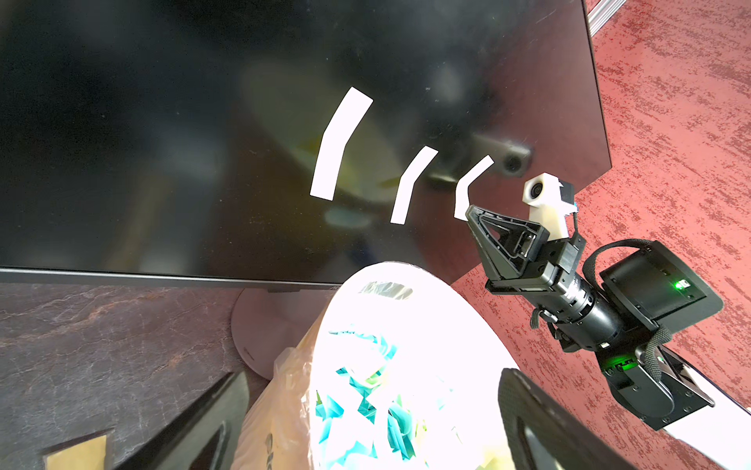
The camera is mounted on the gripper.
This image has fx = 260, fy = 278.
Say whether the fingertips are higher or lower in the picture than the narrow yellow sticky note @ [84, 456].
higher
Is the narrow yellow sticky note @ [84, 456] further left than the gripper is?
yep
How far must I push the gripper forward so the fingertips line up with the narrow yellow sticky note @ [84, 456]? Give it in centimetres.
7.9 cm
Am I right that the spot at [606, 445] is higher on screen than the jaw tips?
nope
